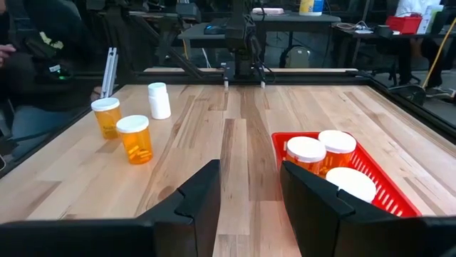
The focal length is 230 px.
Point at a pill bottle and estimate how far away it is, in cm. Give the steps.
Location: (133, 124)
Edge pixels: (131, 116), (137, 163)
Span in the image = sqrt((137 - 131)^2 + (163 - 116)^2) = 47 px
Physical span: about 7.4 cm
Depth = focal length * physical span / span in the image = 230 * 7.4 / 47 = 36.2 cm
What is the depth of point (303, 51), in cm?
325.9
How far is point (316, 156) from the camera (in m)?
0.264
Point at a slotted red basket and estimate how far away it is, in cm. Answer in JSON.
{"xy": [392, 200], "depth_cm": 23.1}
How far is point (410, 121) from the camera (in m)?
0.476
